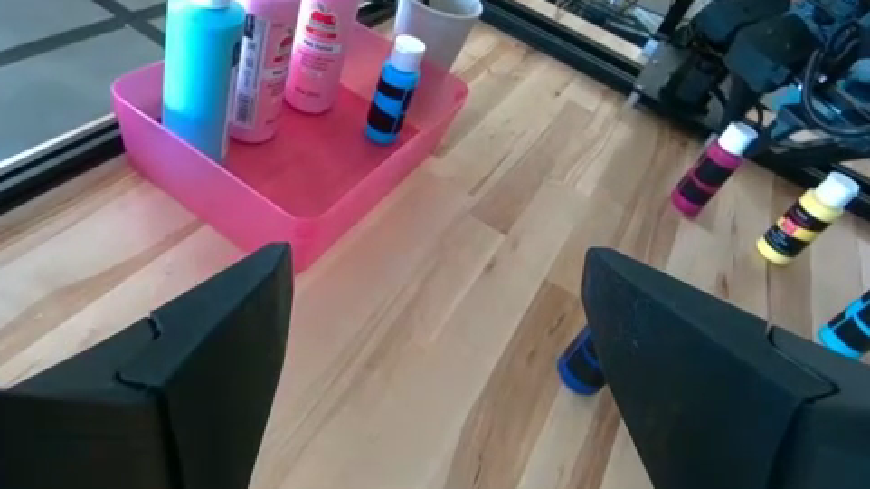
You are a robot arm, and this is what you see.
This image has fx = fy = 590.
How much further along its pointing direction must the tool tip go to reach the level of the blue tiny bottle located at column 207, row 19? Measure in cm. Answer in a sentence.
Along where the gripper points, the separation between its tips and the blue tiny bottle located at column 207, row 19 is 27.9 centimetres.
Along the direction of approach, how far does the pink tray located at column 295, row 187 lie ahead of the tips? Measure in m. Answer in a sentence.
Along the gripper's pointing direction, the pink tray located at column 295, row 187 lies ahead of the fingertips by 0.349 metres.
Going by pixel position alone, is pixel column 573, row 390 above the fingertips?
No.
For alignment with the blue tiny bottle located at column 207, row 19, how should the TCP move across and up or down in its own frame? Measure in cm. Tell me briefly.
Shift 12.2 centimetres left and 2.6 centimetres up.
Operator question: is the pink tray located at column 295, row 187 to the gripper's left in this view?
Yes.
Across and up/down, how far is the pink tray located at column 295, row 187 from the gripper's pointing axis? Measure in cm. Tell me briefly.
Shift 8.4 centimetres left and 11.3 centimetres down.
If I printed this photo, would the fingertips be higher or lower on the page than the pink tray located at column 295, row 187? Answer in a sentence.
The fingertips are lower in the photo.
